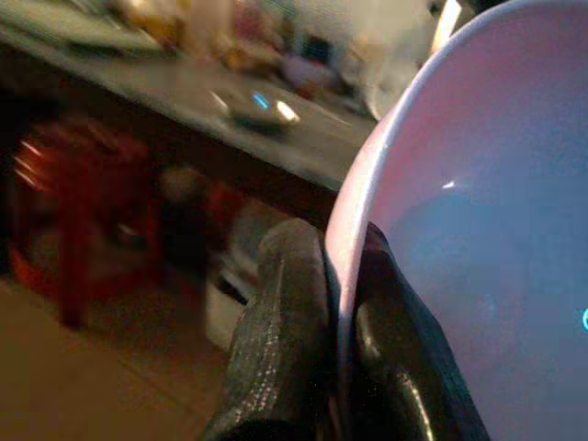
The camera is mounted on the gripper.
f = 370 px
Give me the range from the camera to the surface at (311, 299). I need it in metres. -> 0.062
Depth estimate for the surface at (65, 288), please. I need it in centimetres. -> 94.8
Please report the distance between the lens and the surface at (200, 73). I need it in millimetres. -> 766
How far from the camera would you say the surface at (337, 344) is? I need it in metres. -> 0.064
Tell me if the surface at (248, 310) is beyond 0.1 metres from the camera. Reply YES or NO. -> NO.
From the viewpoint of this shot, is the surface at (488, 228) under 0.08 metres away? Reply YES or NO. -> NO.
